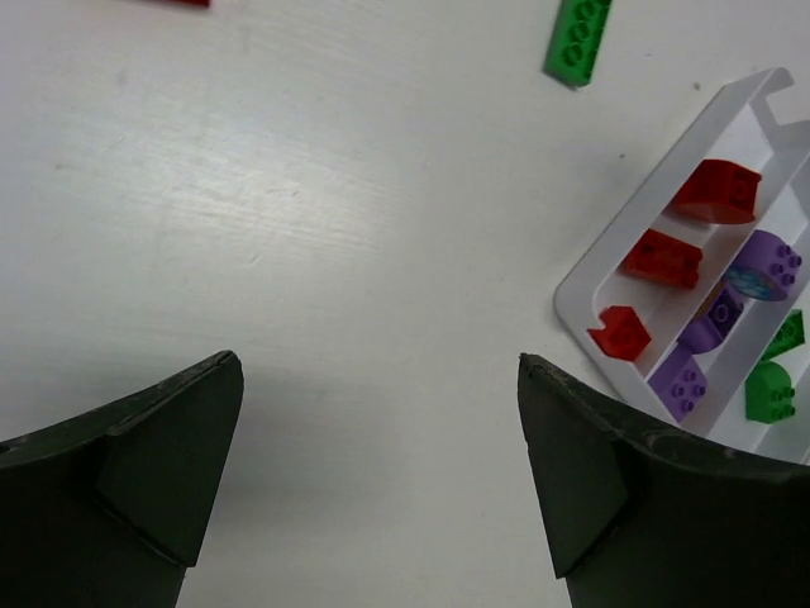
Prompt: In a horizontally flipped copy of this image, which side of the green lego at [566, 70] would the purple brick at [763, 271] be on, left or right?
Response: left

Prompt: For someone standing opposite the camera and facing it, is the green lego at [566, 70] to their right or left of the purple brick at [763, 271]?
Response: right

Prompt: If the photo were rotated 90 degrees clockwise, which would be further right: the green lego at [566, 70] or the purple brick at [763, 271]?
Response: the green lego

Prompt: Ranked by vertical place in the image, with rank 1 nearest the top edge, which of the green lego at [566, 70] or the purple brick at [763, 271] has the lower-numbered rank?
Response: the green lego

